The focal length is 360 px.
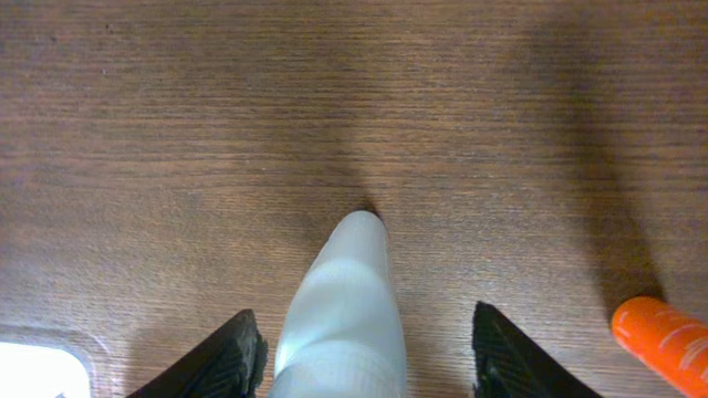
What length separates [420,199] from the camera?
0.558 feet

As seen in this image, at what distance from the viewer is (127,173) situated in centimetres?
18.1

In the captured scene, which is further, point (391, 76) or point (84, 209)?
point (84, 209)

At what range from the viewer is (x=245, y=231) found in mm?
179

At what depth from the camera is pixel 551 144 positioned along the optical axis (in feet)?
0.532

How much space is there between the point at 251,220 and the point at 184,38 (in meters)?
0.094

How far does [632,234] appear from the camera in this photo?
0.538 ft

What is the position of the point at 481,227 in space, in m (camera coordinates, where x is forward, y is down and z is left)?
(0.169, 0.014, -0.062)

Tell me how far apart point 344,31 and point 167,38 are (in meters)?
0.086

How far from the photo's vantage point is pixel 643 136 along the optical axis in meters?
0.159

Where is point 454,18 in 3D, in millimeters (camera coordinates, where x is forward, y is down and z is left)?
(159, -80, -46)

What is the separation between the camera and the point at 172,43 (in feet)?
0.564

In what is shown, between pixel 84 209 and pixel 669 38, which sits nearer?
pixel 669 38

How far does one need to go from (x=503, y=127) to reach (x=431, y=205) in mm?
48

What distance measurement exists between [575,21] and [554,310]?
0.433 feet

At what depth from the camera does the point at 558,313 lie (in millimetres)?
171
